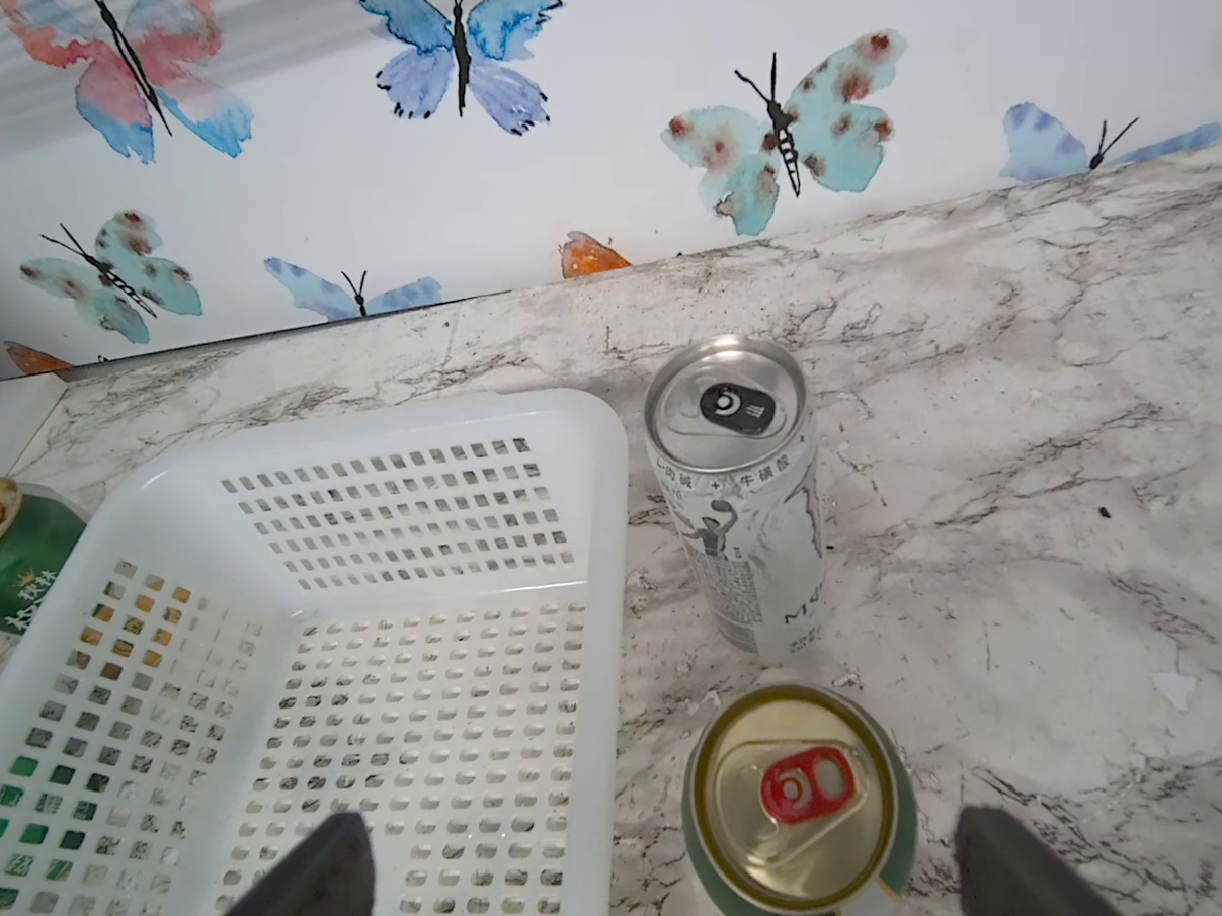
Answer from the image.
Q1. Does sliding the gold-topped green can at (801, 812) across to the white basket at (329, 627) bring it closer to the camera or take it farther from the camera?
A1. farther

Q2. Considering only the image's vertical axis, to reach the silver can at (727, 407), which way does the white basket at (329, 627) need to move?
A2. up

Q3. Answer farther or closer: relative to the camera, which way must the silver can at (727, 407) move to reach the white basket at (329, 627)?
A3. farther

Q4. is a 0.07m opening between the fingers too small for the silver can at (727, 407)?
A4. no

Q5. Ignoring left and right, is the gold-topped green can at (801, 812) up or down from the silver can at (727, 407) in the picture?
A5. down

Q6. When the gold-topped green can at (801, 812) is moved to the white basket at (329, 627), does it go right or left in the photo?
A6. left

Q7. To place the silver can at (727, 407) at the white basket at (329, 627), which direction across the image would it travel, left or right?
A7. left

